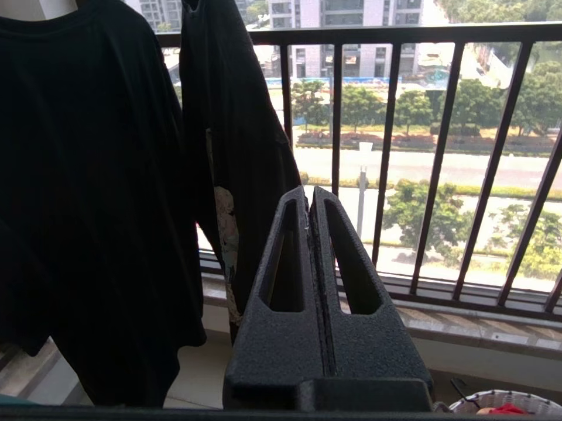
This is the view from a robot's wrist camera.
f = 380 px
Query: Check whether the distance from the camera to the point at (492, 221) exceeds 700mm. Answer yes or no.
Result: Yes
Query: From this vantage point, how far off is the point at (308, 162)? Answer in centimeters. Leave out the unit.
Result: 114.8
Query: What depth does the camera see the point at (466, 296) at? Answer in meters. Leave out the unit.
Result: 1.206
